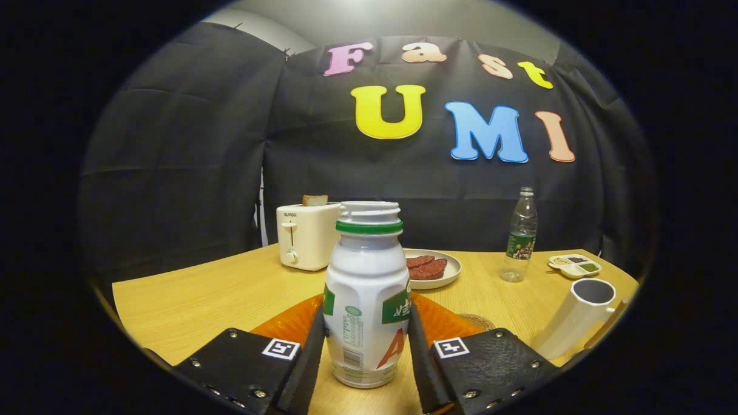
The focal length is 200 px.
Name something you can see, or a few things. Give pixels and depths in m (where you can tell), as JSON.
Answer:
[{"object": "orange mat", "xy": [291, 320], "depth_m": 0.091}, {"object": "small divided dish", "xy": [574, 266]}, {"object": "table", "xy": [218, 293], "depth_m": 0.232}, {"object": "clear water bottle", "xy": [520, 235]}, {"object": "cup", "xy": [579, 314]}, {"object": "toaster", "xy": [306, 235], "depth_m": 0.381}]

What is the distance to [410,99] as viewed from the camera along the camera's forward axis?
0.722 meters

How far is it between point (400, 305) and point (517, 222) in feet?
1.044

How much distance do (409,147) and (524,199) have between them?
1.707 ft

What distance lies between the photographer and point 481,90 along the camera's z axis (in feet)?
2.134

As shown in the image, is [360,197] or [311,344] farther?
[360,197]

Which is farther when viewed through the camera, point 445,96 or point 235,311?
point 445,96

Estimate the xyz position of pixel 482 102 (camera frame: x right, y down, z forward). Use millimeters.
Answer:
(497, -541, 654)

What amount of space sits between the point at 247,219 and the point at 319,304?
2.706 ft

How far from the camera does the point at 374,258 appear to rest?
97mm

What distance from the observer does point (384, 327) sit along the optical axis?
9.2 cm

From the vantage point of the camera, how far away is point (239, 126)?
2.223 feet

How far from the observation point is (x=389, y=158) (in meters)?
0.743

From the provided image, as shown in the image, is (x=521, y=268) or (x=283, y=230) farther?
(x=283, y=230)

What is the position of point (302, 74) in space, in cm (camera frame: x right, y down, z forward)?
(-37.0, -86.0, 82.4)

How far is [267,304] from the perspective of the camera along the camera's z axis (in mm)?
237

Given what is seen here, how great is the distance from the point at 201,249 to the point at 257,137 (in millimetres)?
619

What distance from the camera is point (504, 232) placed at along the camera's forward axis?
65.1 centimetres
